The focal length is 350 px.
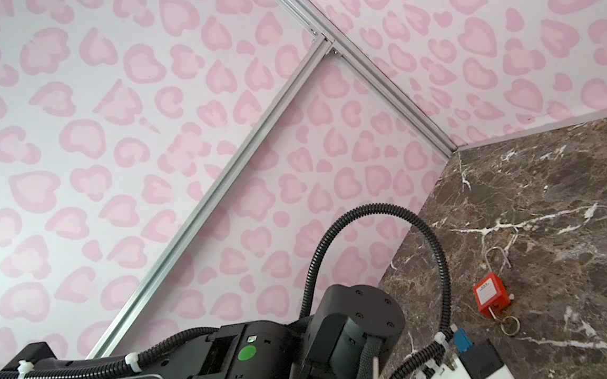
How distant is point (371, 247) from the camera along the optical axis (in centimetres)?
85.0

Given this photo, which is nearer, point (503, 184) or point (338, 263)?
point (503, 184)

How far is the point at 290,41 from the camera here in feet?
2.71

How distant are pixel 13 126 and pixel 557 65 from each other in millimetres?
919

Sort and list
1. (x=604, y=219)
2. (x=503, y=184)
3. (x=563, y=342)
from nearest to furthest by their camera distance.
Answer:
(x=563, y=342)
(x=604, y=219)
(x=503, y=184)

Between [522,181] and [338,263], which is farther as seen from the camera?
[338,263]

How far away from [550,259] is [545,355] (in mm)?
119

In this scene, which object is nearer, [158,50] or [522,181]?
[522,181]

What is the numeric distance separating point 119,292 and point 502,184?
74.6 centimetres

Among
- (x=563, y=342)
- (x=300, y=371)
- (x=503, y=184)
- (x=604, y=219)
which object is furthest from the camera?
(x=503, y=184)

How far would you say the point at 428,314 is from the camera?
0.56m

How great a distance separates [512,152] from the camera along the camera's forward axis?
1.991 feet

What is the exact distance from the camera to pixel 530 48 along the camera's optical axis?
1.641 feet

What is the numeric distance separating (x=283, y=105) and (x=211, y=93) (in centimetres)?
14.5

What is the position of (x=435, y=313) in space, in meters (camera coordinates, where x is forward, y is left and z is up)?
(0.543, -0.217, -0.191)

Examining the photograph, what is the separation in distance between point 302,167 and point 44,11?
0.52m

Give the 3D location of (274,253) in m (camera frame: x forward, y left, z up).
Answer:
(0.814, 0.058, -0.135)

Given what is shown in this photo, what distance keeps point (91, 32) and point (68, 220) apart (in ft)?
1.08

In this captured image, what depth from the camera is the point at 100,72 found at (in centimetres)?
76.5

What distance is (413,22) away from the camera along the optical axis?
0.64 meters

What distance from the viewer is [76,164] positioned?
754 millimetres

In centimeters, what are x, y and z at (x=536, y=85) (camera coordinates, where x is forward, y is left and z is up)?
(54.2, -39.3, 16.6)

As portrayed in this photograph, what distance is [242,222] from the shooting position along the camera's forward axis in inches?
31.62
